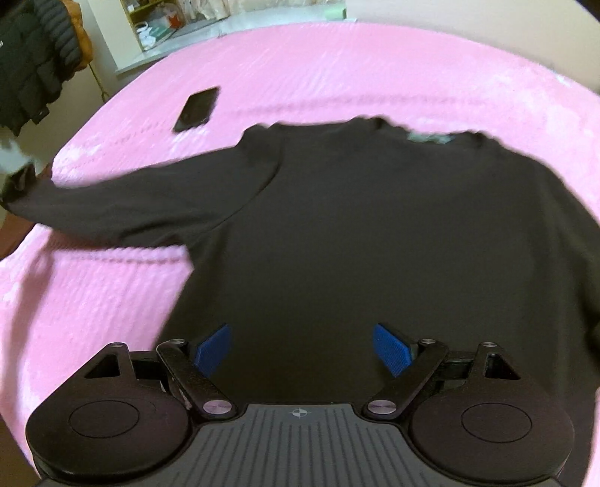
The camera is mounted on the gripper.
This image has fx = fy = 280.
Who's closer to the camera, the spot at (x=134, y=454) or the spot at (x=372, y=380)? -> the spot at (x=134, y=454)
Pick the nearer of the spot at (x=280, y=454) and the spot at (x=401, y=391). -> the spot at (x=280, y=454)
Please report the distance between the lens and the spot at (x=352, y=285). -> 9.0 in
